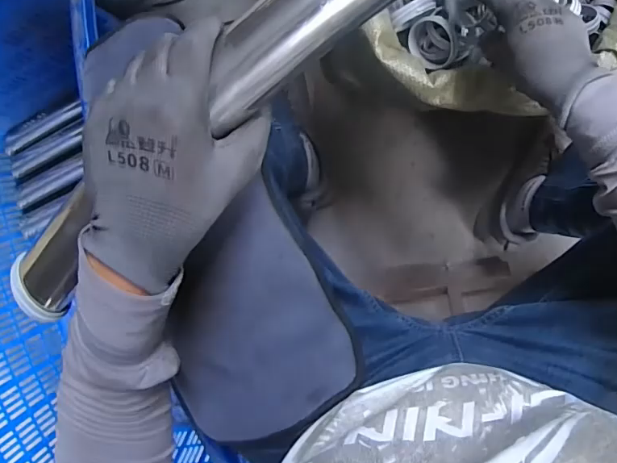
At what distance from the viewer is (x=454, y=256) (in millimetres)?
827

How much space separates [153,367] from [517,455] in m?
0.238

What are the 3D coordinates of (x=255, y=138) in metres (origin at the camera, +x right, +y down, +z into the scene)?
(-0.034, -0.057, 0.308)

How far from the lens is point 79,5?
486mm

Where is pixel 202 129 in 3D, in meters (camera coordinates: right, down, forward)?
(-0.060, -0.053, 0.265)

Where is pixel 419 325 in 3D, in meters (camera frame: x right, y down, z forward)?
(0.106, 0.093, 0.475)

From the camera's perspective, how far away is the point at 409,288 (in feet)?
2.740

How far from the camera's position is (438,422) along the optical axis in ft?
1.058

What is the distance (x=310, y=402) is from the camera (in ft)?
1.331

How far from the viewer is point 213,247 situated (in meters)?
0.373

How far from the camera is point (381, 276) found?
0.857m

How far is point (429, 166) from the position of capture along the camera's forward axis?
80.2cm

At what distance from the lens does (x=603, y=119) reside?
0.323 metres
